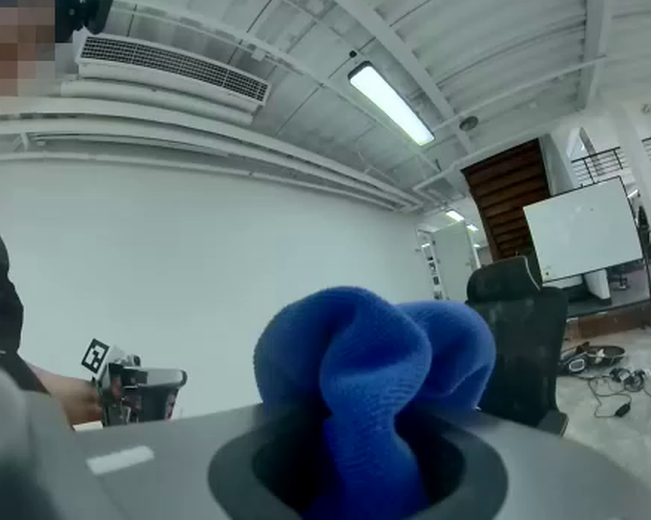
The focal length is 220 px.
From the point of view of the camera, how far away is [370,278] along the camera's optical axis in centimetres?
295.1

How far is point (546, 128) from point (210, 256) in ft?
12.92

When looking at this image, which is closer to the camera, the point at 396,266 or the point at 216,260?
the point at 216,260

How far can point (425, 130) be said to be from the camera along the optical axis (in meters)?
1.83

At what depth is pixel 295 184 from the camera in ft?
8.38

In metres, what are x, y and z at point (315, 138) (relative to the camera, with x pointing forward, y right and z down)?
(2.298, -0.133, -1.293)

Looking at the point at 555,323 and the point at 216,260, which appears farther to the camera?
the point at 216,260

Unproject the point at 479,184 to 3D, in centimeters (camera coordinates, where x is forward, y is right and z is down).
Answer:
(311.3, 249.0, -131.1)

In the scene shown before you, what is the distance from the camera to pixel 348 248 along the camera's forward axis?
2.84 metres

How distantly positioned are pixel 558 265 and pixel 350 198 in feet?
8.94

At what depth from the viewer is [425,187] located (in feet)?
10.86

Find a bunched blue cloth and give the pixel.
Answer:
(366,370)

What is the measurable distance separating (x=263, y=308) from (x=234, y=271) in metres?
0.40

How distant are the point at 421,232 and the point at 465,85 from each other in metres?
3.20

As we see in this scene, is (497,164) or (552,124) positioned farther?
(497,164)

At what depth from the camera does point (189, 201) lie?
1748mm

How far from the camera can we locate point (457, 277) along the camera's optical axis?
170.81 inches

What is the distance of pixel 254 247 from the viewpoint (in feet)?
6.67
